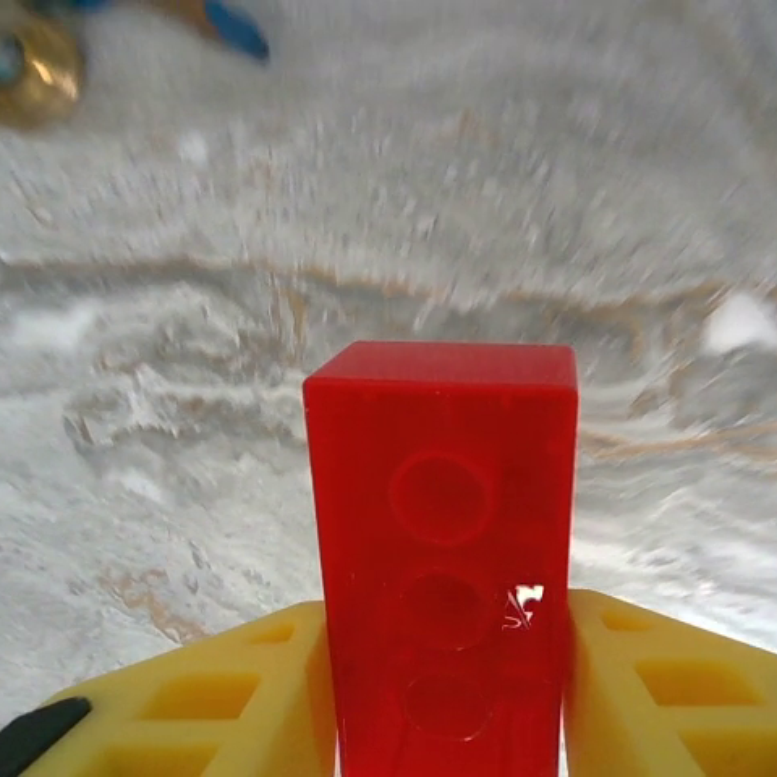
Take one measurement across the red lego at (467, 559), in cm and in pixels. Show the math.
Physical size ~ 3.1 cm
Endpoints: (321, 559), (567, 559)
Size in pixels = 567 - 321 = 246 px
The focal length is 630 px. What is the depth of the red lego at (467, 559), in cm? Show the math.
Distance from the camera = focal length * physical size / size in pixels = 630 * 3.1 / 246 = 7.9 cm
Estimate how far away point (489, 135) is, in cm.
18.7
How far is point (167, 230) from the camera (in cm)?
21.1
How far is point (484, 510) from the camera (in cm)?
7.7
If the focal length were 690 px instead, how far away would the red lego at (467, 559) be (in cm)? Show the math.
Distance from the camera = focal length * physical size / size in pixels = 690 * 3.1 / 246 = 8.7 cm
